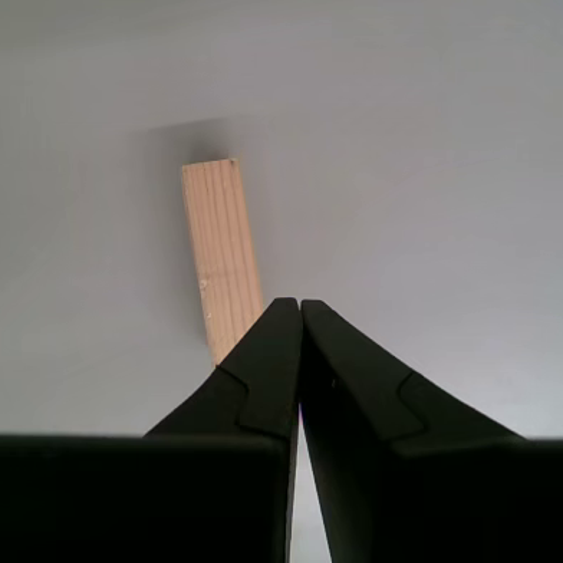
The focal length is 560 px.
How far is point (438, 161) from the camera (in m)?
0.395
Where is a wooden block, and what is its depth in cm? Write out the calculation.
Pixel: (213, 185)
Endpoints: (196, 265), (253, 256)
Size in the image = sqrt((253 - 196)**2 + (265 - 256)**2) = 58 px
True size ~ 3.4 cm
Depth = focal length * true size / size in the image = 560 * 3.4 / 58 = 32.8 cm
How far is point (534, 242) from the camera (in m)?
0.397
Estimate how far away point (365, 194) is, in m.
0.392
